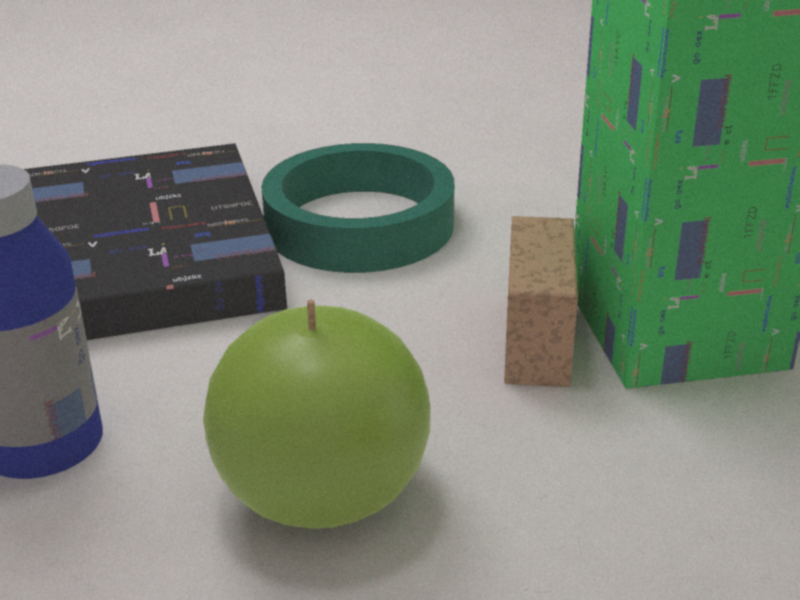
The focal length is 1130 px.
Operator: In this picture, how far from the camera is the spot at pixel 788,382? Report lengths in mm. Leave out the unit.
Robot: 454
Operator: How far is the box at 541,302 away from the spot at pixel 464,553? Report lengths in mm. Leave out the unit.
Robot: 106
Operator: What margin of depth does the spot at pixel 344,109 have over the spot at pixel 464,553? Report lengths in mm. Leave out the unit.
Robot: 328
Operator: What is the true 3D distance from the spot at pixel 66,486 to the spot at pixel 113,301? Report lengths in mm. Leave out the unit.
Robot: 99
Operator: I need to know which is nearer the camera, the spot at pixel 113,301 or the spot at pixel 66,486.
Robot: spot at pixel 66,486
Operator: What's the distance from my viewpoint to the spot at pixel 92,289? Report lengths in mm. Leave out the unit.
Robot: 483
